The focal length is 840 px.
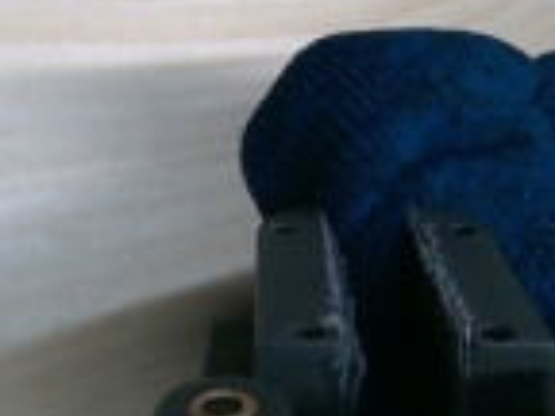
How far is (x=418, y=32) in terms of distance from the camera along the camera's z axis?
0.405ft

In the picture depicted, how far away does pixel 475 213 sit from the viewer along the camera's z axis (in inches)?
4.73

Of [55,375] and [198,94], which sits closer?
[55,375]

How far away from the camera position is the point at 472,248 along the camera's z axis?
93 millimetres

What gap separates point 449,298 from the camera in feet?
0.27

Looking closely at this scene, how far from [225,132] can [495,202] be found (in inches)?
2.80

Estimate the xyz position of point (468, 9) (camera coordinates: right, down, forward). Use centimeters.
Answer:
(5.9, -6.1, 25.9)

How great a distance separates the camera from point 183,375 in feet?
0.49

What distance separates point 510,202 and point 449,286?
4.5 cm

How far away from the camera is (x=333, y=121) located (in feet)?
0.37

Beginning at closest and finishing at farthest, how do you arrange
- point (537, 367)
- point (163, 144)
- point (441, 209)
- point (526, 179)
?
point (537, 367), point (441, 209), point (526, 179), point (163, 144)

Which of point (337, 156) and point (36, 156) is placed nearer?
point (337, 156)

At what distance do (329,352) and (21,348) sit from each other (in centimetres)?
7.2

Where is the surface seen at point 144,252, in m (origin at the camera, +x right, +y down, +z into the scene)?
(-0.024, 0.008, 0.155)

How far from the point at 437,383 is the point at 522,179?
0.176 feet

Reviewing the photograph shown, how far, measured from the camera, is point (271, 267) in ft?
0.31

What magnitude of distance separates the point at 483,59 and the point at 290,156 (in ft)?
0.11

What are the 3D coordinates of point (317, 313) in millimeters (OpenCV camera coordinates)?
(4, 11, 83)

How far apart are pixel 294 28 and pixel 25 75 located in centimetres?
7.4

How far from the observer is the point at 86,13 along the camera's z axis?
16.8 centimetres

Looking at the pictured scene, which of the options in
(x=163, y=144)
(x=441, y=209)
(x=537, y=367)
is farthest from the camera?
(x=163, y=144)

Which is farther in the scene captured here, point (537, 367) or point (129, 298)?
point (129, 298)

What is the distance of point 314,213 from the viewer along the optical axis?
11.1 centimetres
